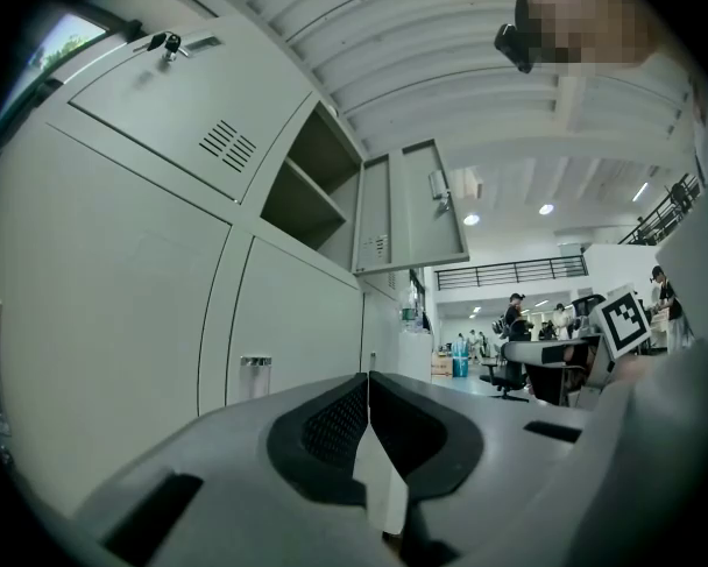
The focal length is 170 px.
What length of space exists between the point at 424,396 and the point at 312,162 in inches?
27.09

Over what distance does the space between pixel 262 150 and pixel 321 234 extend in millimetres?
338

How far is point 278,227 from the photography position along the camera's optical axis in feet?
1.820

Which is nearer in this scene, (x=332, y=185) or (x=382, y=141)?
(x=332, y=185)

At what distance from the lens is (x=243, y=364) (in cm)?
17.6

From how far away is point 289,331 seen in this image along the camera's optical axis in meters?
0.240

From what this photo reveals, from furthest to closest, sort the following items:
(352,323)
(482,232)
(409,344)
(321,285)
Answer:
(482,232), (409,344), (352,323), (321,285)

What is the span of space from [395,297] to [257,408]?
2.045 feet

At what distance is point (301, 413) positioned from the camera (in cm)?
6.1

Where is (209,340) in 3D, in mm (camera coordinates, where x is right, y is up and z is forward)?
(-150, -58, 149)

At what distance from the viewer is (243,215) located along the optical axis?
0.641 feet

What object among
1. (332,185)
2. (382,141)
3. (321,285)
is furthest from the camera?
(382,141)

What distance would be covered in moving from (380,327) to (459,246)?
312 millimetres

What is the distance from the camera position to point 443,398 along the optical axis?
6.9 centimetres

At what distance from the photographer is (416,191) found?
0.404 metres

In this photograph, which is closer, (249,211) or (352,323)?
(249,211)

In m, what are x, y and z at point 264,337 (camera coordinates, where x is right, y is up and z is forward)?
(-0.114, -0.068, 0.206)

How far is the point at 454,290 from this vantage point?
5.370m

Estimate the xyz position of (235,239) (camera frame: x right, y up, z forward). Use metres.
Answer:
(-0.141, 0.053, 0.185)

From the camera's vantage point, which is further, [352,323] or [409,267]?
[352,323]

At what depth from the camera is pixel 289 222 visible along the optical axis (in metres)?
0.533

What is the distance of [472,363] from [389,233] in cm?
502.5

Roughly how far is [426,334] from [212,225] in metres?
1.008
